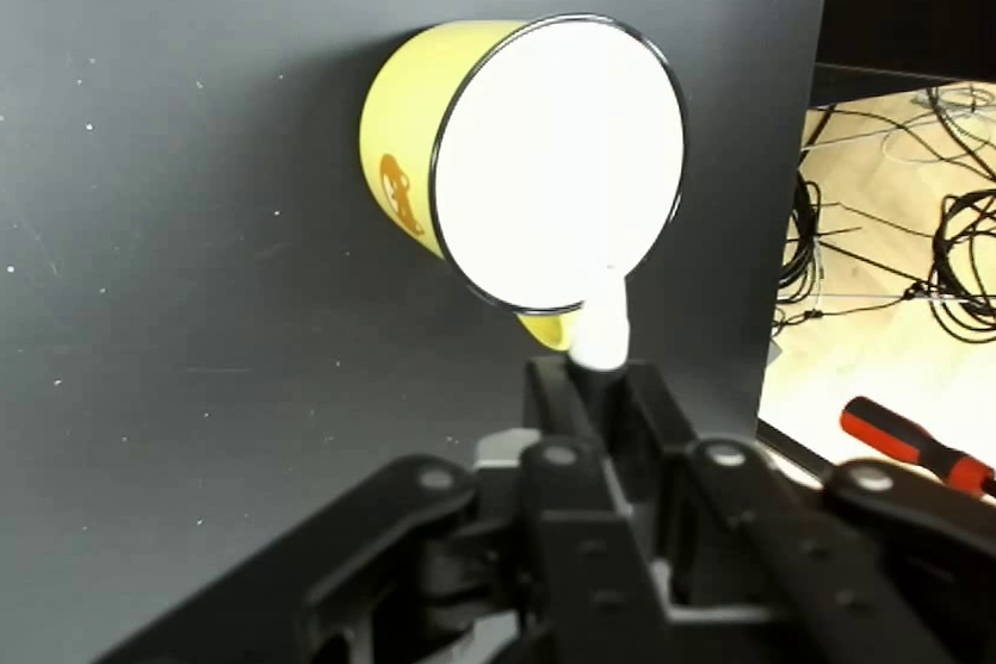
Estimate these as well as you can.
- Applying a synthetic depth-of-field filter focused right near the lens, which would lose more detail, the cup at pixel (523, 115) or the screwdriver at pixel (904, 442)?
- the screwdriver
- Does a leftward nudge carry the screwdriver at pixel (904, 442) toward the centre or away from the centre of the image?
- toward the centre
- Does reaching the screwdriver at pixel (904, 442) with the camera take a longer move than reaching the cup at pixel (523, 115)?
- yes
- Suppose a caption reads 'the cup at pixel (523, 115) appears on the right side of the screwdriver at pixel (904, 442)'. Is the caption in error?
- yes
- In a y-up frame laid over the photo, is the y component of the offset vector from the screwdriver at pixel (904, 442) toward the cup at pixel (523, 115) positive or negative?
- positive
